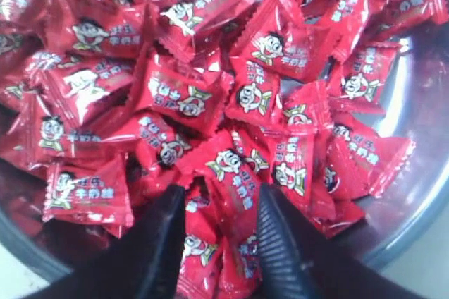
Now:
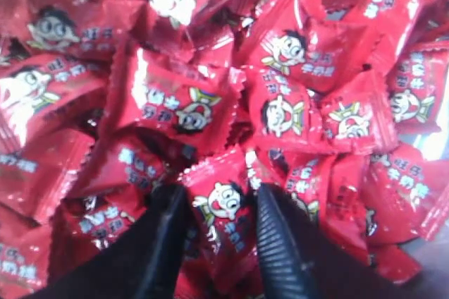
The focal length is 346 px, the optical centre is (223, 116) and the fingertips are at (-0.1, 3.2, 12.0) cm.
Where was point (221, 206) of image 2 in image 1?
[227, 164]
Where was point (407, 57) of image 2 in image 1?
[363, 49]
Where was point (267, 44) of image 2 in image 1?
[256, 41]
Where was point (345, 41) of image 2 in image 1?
[313, 40]
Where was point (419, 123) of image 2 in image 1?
[366, 101]
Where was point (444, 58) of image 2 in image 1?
[390, 54]
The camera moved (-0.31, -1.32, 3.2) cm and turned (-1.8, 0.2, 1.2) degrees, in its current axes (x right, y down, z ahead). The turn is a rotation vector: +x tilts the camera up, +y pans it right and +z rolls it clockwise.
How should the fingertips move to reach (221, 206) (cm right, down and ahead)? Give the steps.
Match in image 1: (227, 164)
Lens distortion: small
Without the rotation = (227, 164) rotated by (1.8, -0.2, -1.2) degrees = (227, 153)
Disparity in y = 153 - 206 = -53 px
Pixels from centre = 153 - 116 = 37 px
Depth = (focal length * move down - pixels from centre * move ahead) / disparity = (346 * (-1.32) - 37 * 3.2) / (-53) = (-456.72 - 118.4) / (-53) = -575.12 / (-53) = 10.9 cm
Right of the camera = (x - centre x) * depth / focal length = (221 - 223) * 10.9 / 346 = -0.1 cm
Down from the camera = (y - centre y) * depth / focal length = (206 - 116) * 10.9 / 346 = 2.8 cm
Offset = (right, down, depth) - fingertips = (-0.1, 2.8, 10.9) - (-0.1, 3.2, 12.0) = (0.0, -0.4, -1.1) cm
Would closing now pinch that exact spot? yes
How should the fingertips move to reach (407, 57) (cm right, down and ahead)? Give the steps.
Match in image 1: (363, 49)
Lens distortion: small
Without the rotation = (363, 49) rotated by (1.8, -0.2, -1.2) degrees = (361, 35)
Disparity in x = 361 - 407 = -46 px
Pixels from centre = 361 - 223 = 138 px
Depth = (focal length * move right - pixels from centre * move ahead) / disparity = (346 * (-0.31) - 138 * 3.2) / (-46) = (-107.26 - 441.6) / (-46) = -548.86 / (-46) = 11.9 cm
Right of the camera = (x - centre x) * depth / focal length = (407 - 223) * 11.9 / 346 = 6.3 cm
Down from the camera = (y - centre y) * depth / focal length = (57 - 116) * 11.9 / 346 = -2.0 cm
Offset = (right, down, depth) - fingertips = (6.3, -2.0, 11.9) - (-0.1, 3.2, 12.0) = (6.4, -5.2, -0.1) cm
Would closing now pinch that exact spot? no
